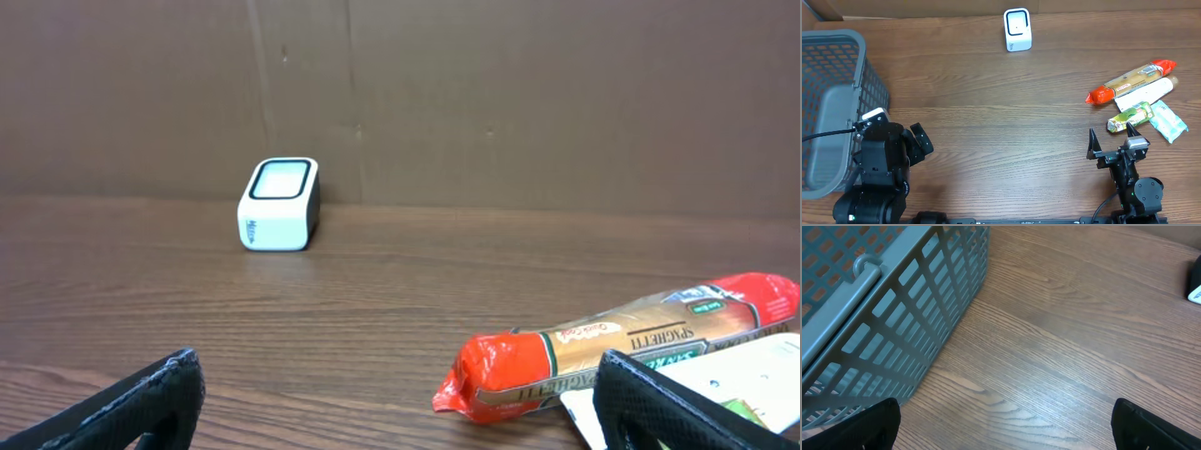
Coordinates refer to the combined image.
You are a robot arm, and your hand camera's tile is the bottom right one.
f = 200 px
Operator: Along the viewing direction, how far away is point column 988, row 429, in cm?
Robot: 35.1 cm
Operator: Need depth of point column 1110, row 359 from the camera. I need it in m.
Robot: 0.395 m
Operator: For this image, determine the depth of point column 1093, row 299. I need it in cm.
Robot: 44.3 cm
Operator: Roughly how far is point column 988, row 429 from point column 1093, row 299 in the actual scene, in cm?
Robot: 34.4 cm
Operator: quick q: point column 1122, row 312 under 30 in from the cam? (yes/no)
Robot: yes
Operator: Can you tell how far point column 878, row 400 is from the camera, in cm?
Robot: 24.9 cm
